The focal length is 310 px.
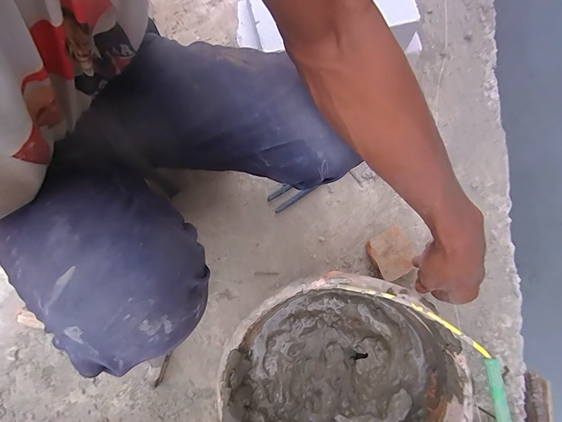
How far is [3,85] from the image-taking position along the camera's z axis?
0.658 feet

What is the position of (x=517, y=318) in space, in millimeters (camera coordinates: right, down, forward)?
(436, 198, 555)

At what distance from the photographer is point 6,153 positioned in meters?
0.233

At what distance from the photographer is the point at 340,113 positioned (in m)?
0.277

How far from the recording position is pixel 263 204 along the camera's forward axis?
2.097ft

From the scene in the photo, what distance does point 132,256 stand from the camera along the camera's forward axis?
0.217 metres

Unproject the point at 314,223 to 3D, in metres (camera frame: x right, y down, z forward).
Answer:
(0.069, 0.025, 0.630)

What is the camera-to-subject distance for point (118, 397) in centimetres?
57.1

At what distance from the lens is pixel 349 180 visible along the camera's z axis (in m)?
0.643

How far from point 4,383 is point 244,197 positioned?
0.548 meters

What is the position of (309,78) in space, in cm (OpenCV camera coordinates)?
(2.6, -11.7, 28.1)

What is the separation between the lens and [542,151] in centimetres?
129.1

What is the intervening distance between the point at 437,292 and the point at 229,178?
43.8 cm

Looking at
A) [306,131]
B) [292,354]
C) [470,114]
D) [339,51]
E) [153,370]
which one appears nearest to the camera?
[339,51]

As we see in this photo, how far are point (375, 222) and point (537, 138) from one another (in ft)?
3.934

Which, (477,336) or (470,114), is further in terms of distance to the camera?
(470,114)

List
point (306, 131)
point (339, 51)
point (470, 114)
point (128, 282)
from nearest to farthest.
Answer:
point (128, 282), point (339, 51), point (306, 131), point (470, 114)

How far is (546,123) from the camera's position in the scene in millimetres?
1288

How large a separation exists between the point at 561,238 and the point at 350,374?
123.0cm

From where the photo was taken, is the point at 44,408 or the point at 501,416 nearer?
the point at 501,416

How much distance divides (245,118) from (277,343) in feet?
0.978

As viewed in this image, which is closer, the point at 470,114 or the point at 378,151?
the point at 378,151

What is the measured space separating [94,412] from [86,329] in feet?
1.653
